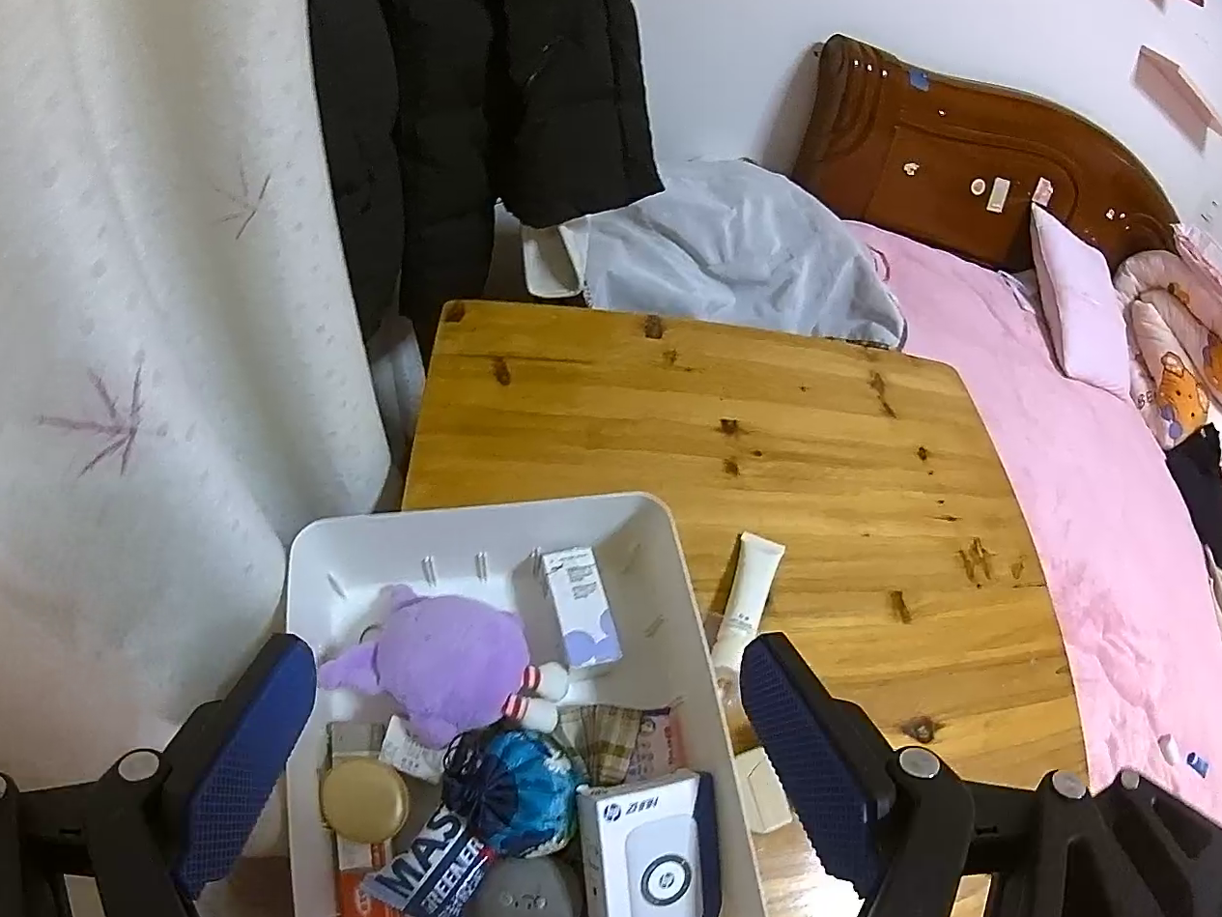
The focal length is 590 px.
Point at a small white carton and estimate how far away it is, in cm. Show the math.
Pixel: (583, 608)
Endpoints: (561, 550), (594, 668)
Size in pixels = sqrt((594 - 561)^2 + (668 - 550)^2) = 123 px
Actual size: about 7.8 cm
Distance from the camera = focal length * actual size / size in pixels = 590 * 7.8 / 123 = 37.4 cm
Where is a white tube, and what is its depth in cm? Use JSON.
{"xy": [748, 603], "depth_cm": 40.4}
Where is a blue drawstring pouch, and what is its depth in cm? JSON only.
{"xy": [521, 791], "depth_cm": 27.0}
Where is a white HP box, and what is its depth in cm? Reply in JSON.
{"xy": [651, 869], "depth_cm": 24.9}
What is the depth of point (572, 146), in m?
0.547
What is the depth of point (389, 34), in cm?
39.8
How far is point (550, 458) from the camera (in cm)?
48.4
